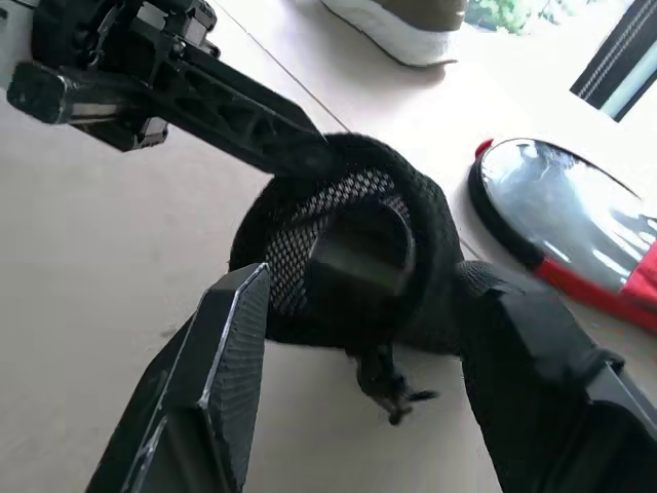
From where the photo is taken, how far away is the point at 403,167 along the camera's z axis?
141 millimetres

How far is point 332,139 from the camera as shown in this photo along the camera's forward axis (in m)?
0.14

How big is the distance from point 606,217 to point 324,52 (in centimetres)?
33.4

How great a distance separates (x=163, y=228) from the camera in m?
0.23

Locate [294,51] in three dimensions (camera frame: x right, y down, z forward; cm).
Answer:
(-3.3, -21.8, 44.6)

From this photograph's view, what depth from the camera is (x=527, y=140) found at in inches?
16.54

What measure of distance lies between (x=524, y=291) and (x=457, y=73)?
53.1 centimetres

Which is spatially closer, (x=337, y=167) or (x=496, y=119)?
(x=337, y=167)

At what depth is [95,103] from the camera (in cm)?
11.5

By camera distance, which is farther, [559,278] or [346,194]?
[559,278]

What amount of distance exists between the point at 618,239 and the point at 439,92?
0.25m

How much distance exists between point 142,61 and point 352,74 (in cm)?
35.1

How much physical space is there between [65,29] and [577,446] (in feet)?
0.52

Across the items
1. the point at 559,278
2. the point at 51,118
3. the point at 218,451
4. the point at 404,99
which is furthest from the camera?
the point at 404,99

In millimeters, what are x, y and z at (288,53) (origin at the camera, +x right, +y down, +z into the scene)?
(-39, -213, 441)

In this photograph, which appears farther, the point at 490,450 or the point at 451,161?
the point at 451,161

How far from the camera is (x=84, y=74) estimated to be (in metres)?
0.11

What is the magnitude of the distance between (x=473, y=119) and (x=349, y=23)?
0.674 ft

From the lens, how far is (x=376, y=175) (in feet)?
0.47

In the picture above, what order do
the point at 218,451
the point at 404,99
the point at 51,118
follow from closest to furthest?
1. the point at 218,451
2. the point at 51,118
3. the point at 404,99

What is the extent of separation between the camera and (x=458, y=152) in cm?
40.0

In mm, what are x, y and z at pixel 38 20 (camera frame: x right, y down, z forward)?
(-83, -66, 115)

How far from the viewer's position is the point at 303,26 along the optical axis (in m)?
0.49
